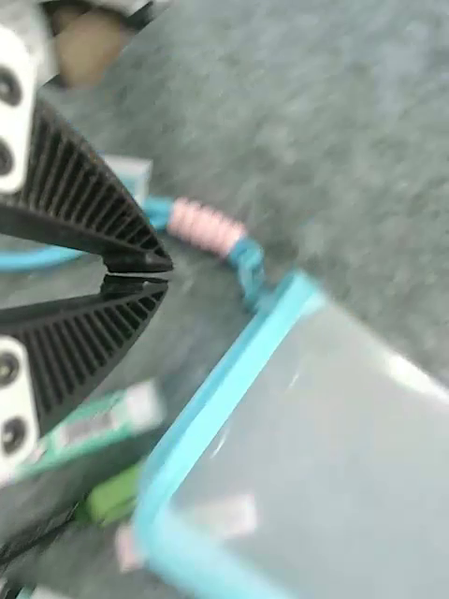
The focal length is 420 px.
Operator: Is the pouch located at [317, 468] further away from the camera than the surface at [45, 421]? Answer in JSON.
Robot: {"result": true}
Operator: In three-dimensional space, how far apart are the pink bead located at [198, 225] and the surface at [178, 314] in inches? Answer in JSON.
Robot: {"result_in": 1.7}
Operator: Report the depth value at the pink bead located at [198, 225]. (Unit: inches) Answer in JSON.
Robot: {"result_in": 7.6}
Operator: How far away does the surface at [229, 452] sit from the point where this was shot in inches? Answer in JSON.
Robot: {"result_in": 7.7}
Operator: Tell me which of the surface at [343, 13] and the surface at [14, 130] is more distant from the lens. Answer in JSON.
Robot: {"result": "surface at [343, 13]"}
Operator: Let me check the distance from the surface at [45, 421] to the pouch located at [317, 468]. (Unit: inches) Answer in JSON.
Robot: {"result_in": 5.8}
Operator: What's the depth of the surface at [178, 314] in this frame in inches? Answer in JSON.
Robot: {"result_in": 7.7}
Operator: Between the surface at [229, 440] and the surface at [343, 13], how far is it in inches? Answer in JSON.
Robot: {"result_in": 8.2}
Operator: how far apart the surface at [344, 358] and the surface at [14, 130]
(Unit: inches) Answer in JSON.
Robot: {"result_in": 6.6}
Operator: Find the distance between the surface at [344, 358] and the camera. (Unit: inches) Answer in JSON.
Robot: {"result_in": 7.8}
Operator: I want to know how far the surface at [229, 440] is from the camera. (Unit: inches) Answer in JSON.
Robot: {"result_in": 7.7}
